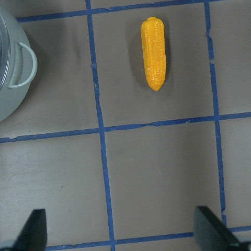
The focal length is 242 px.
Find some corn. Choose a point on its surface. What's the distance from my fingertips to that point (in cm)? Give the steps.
Where the fingertips would meet: at (118, 214), depth ≈ 16.0 cm
Corn: at (154, 53), depth ≈ 45.6 cm
Ahead = object depth - fingertip depth = 45.6 - 16.0 = 29.6 cm
Right of the fingertips ≈ 8.7 cm
Down from the fingertips ≈ -19.4 cm
Total distance = sqrt(ahead^2 + right^2 + down^2) = sqrt(29.6^2 + 8.7^2 + (-19.4)^2) = 36.4 cm
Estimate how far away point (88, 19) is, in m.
0.49
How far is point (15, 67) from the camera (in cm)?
37.0
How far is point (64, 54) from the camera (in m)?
0.49
